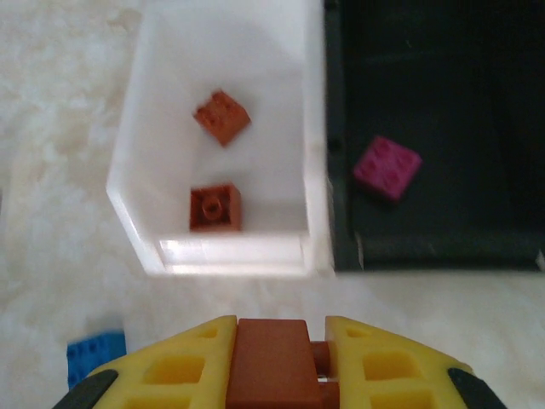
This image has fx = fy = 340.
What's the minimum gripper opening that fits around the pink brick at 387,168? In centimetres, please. Around 3.3 cm across.
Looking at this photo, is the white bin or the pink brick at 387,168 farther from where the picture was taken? Farther: the white bin
